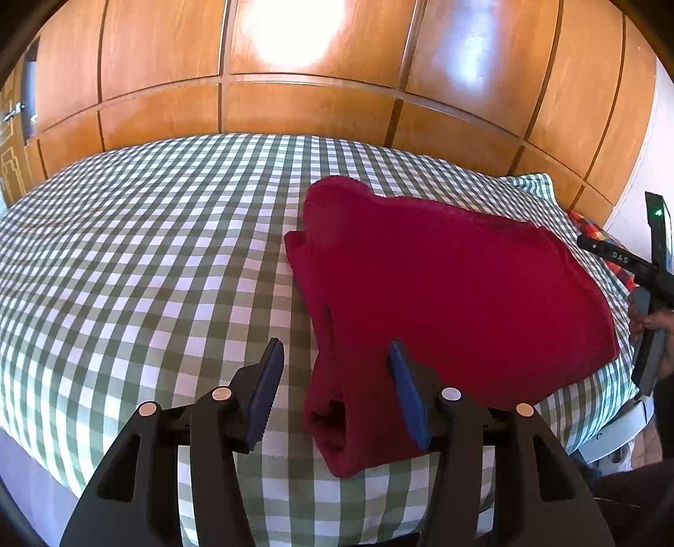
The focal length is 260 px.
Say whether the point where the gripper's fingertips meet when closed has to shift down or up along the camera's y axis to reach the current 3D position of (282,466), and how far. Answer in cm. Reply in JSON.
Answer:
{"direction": "down", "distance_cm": 6.7}

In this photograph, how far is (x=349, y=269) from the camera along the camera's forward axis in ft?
0.658

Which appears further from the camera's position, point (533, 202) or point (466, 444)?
point (533, 202)

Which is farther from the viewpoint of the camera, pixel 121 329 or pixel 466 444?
pixel 121 329

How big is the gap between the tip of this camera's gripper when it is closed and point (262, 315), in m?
0.075

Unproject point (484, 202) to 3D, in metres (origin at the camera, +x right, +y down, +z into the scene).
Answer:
(0.278, -0.152, 0.421)

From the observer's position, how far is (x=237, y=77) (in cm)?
39.9

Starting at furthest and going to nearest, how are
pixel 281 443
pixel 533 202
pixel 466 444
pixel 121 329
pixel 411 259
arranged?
pixel 533 202 → pixel 411 259 → pixel 121 329 → pixel 281 443 → pixel 466 444

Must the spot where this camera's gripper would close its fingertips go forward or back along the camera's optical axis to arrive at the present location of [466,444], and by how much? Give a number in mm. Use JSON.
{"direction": "back", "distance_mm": 77}

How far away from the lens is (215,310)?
0.177 metres

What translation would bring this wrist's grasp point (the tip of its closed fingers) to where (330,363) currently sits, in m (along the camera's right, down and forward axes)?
(-0.004, 0.011, 0.012)

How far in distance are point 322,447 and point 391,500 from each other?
5.7 cm

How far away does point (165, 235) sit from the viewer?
0.230 meters

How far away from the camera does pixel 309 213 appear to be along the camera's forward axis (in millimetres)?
238

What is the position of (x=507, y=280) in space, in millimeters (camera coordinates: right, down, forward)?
(178, -2, 233)

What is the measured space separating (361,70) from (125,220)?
1.719 ft

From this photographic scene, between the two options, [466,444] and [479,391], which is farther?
[479,391]

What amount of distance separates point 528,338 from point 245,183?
1.232ft

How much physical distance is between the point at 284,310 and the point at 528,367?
0.206 metres

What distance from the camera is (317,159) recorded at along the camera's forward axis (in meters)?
0.395

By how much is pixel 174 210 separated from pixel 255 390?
0.277 meters

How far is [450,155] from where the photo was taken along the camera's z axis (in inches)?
22.74

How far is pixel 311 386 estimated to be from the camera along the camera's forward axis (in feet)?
0.457

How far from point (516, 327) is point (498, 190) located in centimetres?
45.8

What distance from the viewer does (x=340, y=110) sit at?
491 mm

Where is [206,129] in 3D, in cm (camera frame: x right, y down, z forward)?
(-30.6, -35.6, 47.6)

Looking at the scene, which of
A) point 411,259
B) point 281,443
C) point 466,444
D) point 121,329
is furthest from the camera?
point 411,259
